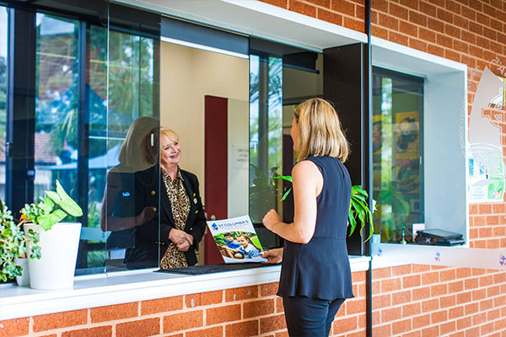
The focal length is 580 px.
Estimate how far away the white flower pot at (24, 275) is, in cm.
227.0
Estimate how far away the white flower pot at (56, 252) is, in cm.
216.2
